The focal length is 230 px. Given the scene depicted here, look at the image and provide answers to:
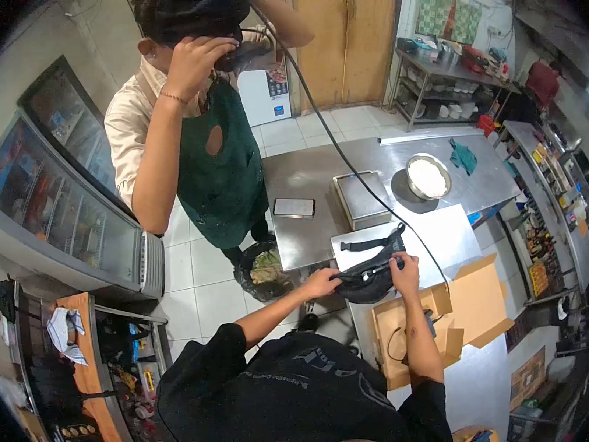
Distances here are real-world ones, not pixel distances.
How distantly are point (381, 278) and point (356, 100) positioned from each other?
7.404 feet

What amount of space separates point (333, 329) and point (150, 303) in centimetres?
137.8

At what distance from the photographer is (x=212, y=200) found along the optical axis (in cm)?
75.9

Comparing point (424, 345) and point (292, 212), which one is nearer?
point (424, 345)

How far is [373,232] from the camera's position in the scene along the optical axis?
757 millimetres

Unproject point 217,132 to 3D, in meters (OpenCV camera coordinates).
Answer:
(-0.219, -0.251, 0.578)

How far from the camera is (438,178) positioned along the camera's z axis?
86.3 centimetres

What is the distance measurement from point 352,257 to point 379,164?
1.782ft

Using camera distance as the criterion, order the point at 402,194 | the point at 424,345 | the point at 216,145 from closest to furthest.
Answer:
the point at 424,345, the point at 216,145, the point at 402,194

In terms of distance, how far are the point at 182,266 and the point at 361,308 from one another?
1.55 meters

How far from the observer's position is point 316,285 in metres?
0.57

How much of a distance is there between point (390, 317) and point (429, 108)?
222.1 cm

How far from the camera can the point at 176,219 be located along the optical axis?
180.6 cm

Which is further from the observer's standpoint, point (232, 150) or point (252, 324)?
point (232, 150)

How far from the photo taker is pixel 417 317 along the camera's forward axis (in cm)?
45.1

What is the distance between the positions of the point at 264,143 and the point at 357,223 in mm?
1666

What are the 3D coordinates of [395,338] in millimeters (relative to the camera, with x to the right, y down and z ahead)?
(316, 373, 593)

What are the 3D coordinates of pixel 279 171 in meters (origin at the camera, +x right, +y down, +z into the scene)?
(-0.068, -0.217, 0.981)

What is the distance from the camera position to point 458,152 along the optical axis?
970mm

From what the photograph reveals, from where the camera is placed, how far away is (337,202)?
0.89 metres

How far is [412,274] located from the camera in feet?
1.77

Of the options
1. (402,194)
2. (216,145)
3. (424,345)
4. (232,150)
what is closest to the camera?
(424,345)
